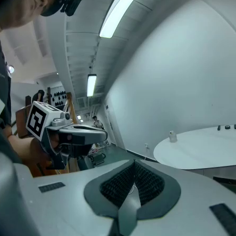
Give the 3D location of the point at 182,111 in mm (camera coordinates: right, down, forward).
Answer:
(728, -86, 711)

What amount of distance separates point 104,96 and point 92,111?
1732 mm

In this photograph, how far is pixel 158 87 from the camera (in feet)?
3.14

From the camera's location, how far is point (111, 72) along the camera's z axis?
2191mm

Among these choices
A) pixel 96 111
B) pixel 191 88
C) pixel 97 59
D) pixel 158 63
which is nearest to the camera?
pixel 191 88

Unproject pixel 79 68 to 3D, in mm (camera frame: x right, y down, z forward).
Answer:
(-976, -1203, 1772)

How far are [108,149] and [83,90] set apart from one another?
2667mm

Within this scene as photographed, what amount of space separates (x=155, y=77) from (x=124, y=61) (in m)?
0.93

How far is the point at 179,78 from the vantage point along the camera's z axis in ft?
2.17

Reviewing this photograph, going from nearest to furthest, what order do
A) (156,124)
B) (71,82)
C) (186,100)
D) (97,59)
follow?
(186,100) < (156,124) < (97,59) < (71,82)

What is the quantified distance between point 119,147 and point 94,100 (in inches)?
95.55

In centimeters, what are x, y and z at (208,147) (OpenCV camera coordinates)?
(53.5, 17.6, 26.5)

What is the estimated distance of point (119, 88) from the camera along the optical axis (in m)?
2.00

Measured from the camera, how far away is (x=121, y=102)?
80.33 inches

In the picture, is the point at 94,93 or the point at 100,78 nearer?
the point at 100,78

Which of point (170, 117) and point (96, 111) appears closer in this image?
point (170, 117)

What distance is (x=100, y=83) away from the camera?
109.24 inches

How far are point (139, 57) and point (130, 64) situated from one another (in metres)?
0.28

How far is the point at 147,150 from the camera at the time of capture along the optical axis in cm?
151.7

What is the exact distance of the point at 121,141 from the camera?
2.90 m

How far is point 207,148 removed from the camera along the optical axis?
0.855 ft

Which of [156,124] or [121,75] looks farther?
[121,75]

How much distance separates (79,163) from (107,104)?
2.30 metres
